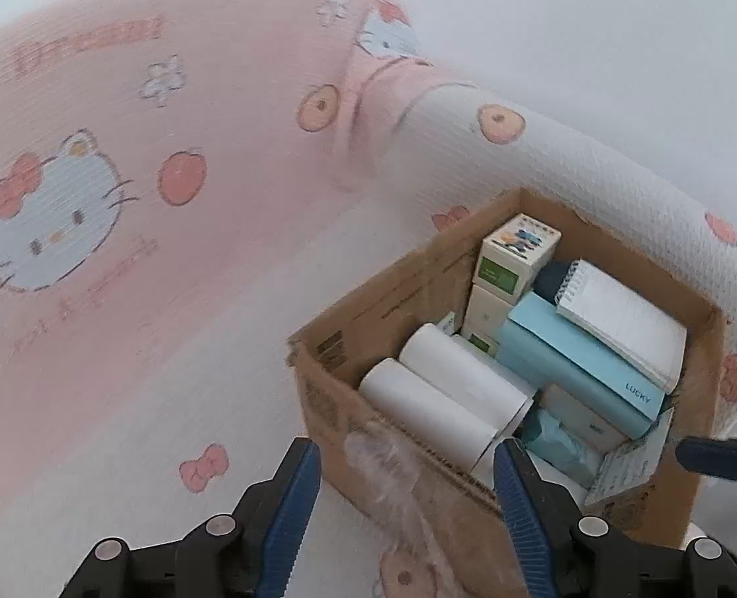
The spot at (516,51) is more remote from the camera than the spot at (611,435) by 17.6 centimeters.
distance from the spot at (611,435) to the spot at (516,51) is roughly 50.7 centimeters
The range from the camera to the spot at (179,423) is 39.8 centimeters.
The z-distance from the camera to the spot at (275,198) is 56.6 centimeters.
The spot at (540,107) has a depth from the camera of 47.4 centimeters.
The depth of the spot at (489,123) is 43.3 centimeters.
